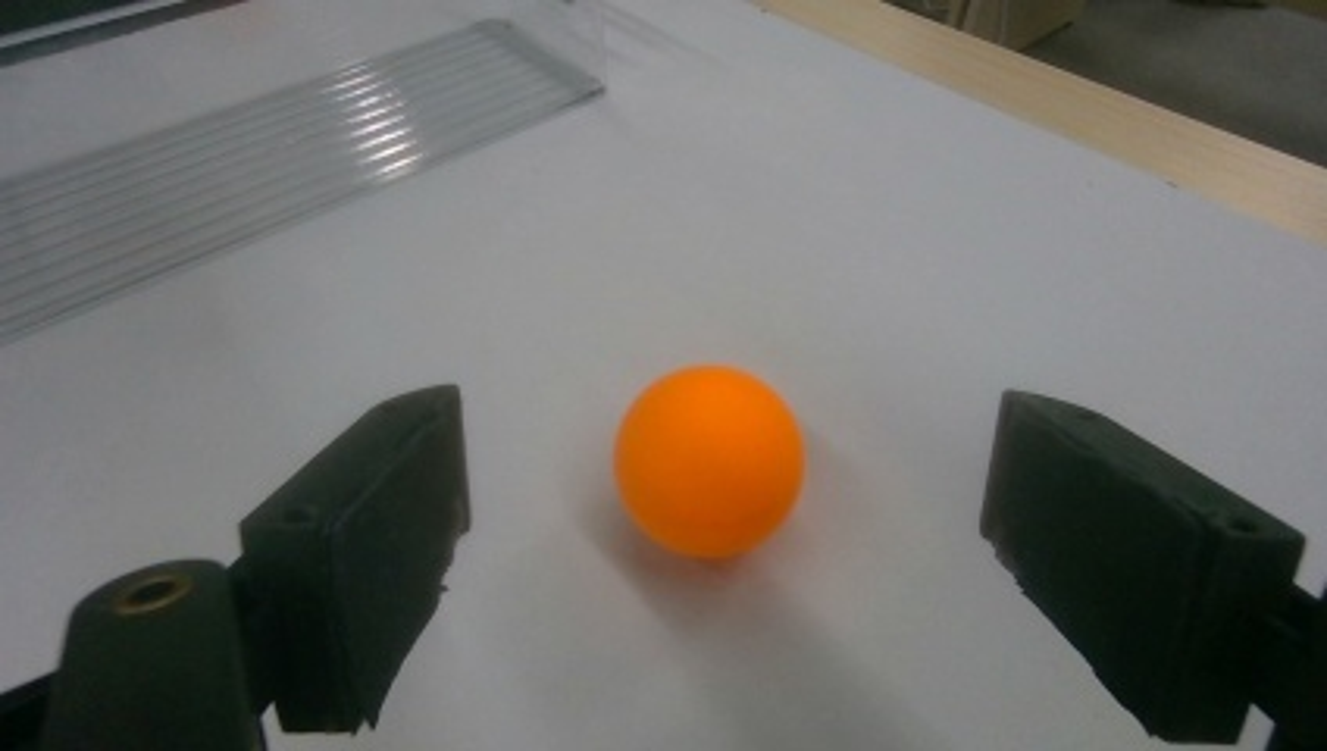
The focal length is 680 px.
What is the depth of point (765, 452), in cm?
13.3
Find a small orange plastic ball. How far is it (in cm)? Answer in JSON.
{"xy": [708, 458], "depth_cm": 13.3}
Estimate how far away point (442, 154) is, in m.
0.26
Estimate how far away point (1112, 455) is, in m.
0.08
